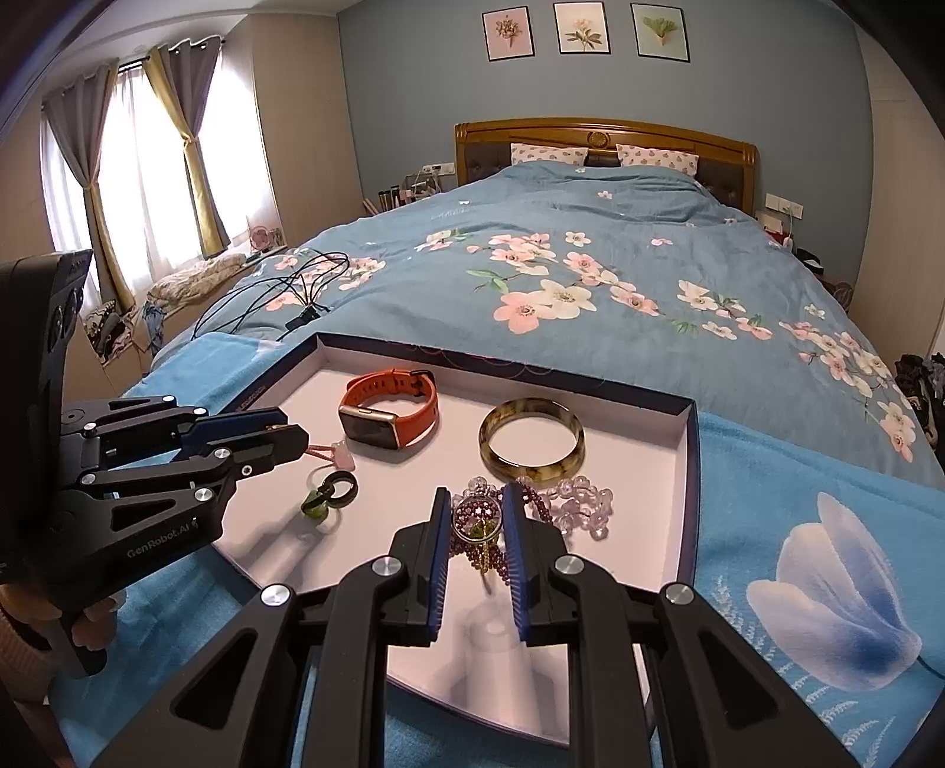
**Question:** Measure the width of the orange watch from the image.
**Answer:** 6.3 cm

